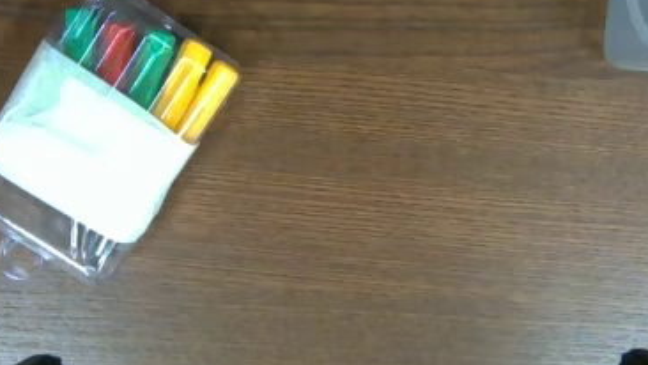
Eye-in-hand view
After spinning the image half a turn, is the container at (124, 84) on the left-hand side?
no
Pushing it away from the image centre, which direction does the container at (124, 84) go: right or left?
left
